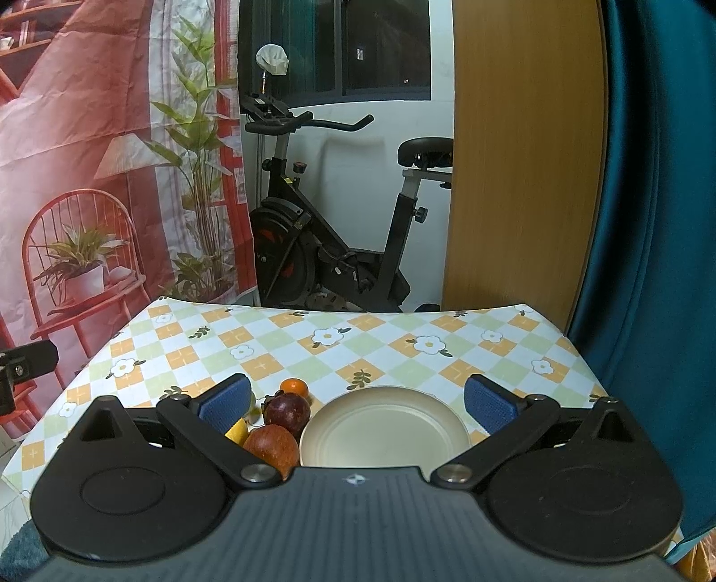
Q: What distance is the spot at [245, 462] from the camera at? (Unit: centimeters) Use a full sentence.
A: The range from the camera to the spot at [245, 462] is 5.9 centimeters.
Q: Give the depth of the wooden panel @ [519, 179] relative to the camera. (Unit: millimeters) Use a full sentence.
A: The z-distance from the camera to the wooden panel @ [519, 179] is 580 millimeters.
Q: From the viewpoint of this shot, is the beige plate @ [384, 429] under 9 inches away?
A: No.
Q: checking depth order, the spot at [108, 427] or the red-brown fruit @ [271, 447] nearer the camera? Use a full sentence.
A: Weighing the spot at [108, 427] against the red-brown fruit @ [271, 447] for camera distance, the nearer is the spot at [108, 427].
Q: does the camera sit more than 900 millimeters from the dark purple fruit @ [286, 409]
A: No.
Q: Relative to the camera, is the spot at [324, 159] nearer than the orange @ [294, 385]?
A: No.
